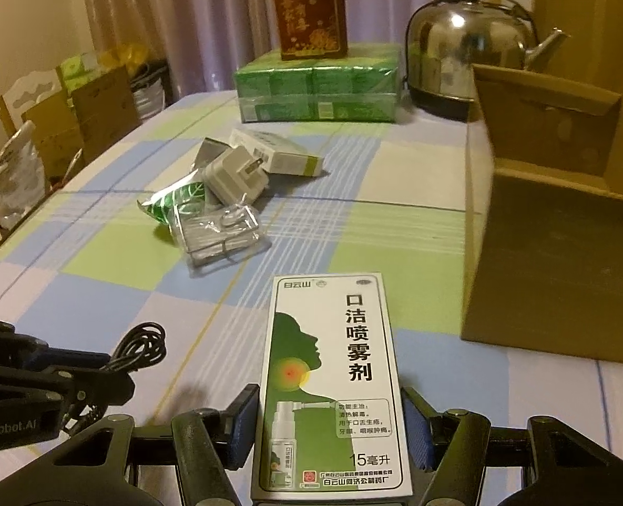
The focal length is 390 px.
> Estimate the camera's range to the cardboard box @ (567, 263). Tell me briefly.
The cardboard box @ (567, 263) appears at a camera distance of 19.4 cm.
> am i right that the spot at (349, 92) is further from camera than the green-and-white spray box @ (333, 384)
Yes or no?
yes
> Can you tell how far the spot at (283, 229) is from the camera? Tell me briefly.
The spot at (283, 229) has a depth from the camera of 39.3 cm.
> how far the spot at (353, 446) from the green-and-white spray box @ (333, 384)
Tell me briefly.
Between the spot at (353, 446) and the green-and-white spray box @ (333, 384), the distance is 2.5 cm.
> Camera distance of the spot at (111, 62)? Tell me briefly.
The camera sees the spot at (111, 62) at a depth of 138.2 cm.
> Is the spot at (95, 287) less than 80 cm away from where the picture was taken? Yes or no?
yes
